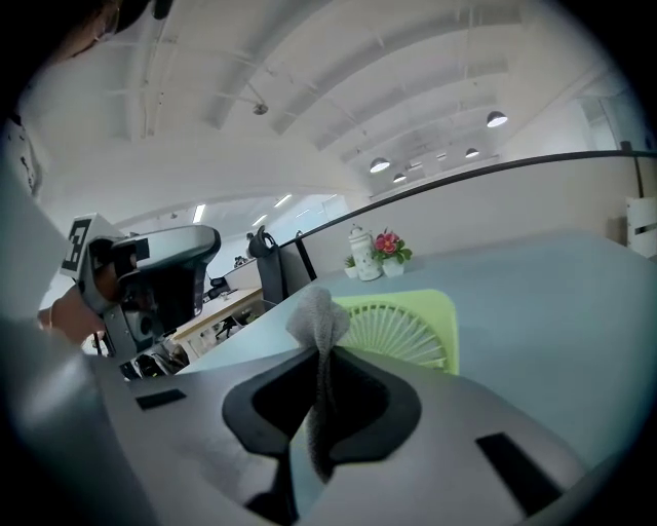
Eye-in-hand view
I'm wondering how far the surface at 314,199 is from the surface at 419,219. Give it in centimeters.
=> It's about 510.8 centimeters.
In this picture, how far from the camera is the surface at 454,226? Give it in centimeters.
=> Roughly 44.5 centimeters.
Distance of the surface at 454,226 relative to the surface at 439,298? Give it in centimeters.
=> Estimated: 51.5 centimeters.
Range to the surface at 314,199? Give it in centimeters.
=> Close to 506.8 centimeters.
At what distance from the camera does the surface at 439,298 appear? Give it in centimeters.
=> It's about 10.5 centimeters away.
From this vantage point, how far off is the surface at 239,312? Give it in centimeters.
=> The surface at 239,312 sits about 102.0 centimeters away.
ok so the surface at 227,280 and the surface at 339,167, which one is further away from the camera in this shot
=> The surface at 339,167 is the farther one.
